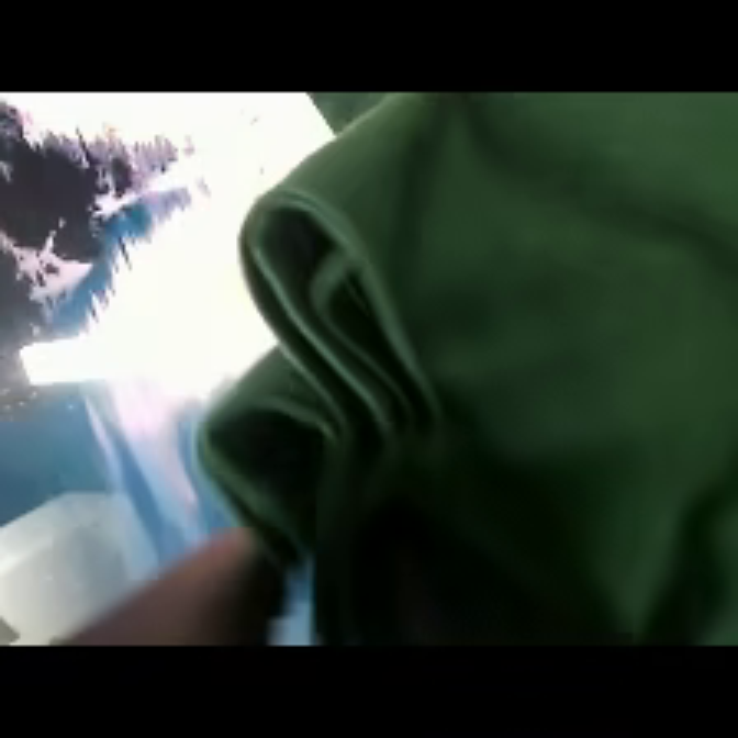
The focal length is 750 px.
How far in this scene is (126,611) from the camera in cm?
10.8

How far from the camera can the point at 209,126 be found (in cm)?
31.7

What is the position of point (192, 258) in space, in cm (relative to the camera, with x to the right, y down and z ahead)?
(-6.0, -7.1, 35.4)

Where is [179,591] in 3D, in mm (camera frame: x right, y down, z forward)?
(-21, 28, 115)

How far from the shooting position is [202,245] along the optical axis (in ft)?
1.14

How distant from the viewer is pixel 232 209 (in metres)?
0.33

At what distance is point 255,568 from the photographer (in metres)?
0.13

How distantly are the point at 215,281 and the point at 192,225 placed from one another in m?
0.03

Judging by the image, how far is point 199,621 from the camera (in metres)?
0.10

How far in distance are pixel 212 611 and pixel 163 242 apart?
0.938ft

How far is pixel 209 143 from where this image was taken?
0.32m

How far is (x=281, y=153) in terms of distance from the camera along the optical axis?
0.973ft

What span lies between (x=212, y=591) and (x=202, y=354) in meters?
0.27

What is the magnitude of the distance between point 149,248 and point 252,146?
3.62 inches

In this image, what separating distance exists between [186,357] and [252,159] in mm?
116

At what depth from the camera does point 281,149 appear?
0.30m

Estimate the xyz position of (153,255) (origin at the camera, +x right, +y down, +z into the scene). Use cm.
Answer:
(-8.3, -7.7, 37.3)
